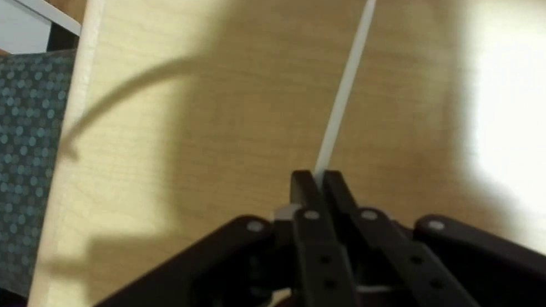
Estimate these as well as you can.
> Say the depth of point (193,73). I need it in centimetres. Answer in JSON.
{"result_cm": 26.1}
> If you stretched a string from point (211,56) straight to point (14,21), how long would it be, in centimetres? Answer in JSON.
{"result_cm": 96.5}
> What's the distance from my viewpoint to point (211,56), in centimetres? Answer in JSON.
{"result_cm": 26.0}
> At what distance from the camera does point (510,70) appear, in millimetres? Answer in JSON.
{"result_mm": 228}
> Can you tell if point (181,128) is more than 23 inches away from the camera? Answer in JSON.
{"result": false}
